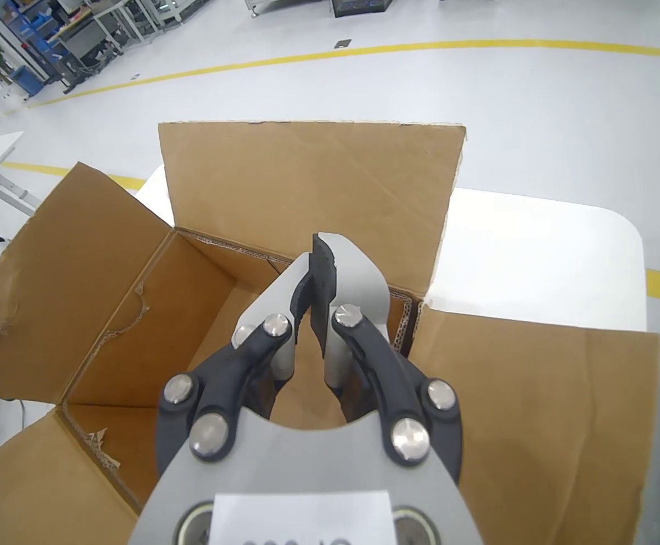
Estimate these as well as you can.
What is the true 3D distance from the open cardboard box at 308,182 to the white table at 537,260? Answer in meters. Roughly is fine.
About 0.32 meters.
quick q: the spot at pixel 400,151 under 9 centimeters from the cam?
No.
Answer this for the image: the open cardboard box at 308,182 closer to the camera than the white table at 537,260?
Yes.
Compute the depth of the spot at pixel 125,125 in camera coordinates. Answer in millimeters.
About 2299 millimeters.
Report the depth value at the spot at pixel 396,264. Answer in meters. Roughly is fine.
About 0.21 meters.
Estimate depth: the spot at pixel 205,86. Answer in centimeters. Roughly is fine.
About 220 centimeters.
